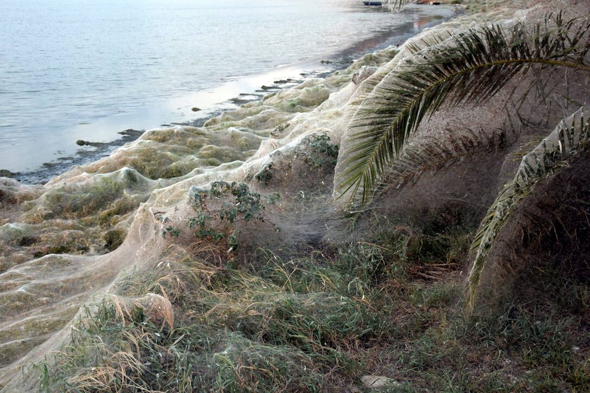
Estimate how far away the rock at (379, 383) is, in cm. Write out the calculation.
Edge pixels: (361, 382), (398, 382)
Physical size ≈ 22.8 cm
Size in the image = 398 − 361 = 37 px
Focal length ≈ 600 px
Depth = focal length × physical size / size in the image = 600 × 22.8 / 37 = 369.7 cm
